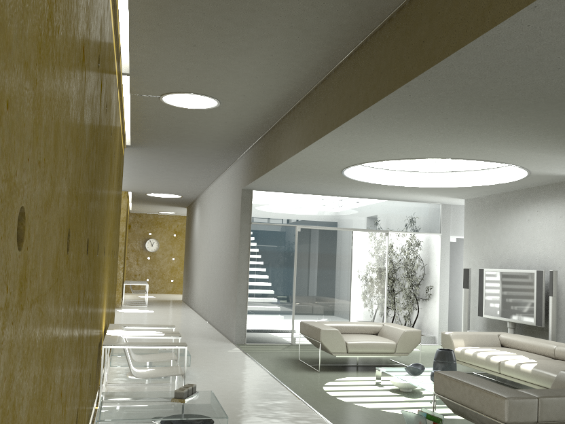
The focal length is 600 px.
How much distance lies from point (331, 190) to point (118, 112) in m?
4.56

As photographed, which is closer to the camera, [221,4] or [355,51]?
[221,4]

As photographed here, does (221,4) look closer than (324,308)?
Yes

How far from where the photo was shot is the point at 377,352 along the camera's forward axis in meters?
8.09

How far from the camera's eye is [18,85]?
3.94 feet

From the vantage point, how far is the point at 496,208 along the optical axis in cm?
976

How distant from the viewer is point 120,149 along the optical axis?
8.18 meters

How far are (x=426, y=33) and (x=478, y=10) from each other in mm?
635

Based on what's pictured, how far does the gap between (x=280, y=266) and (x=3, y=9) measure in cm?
974

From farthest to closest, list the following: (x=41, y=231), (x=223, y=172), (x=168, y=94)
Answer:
(x=223, y=172)
(x=168, y=94)
(x=41, y=231)

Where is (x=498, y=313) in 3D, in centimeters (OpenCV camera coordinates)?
(331, 156, 913)

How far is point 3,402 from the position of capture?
1.22 m

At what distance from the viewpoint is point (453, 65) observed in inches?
151

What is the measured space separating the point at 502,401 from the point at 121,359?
15.5 feet

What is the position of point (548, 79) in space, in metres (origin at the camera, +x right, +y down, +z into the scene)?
(1.78, -0.88, 4.02)

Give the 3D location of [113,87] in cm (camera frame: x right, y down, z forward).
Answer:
(-144, -107, 522)

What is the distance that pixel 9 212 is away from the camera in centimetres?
118

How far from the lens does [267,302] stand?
417 inches

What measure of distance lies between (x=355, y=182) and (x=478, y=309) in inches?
115

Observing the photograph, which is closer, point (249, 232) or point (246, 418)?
point (246, 418)

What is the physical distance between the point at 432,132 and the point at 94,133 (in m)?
3.44

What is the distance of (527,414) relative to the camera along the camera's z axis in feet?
13.0

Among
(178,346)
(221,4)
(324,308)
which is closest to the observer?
(221,4)
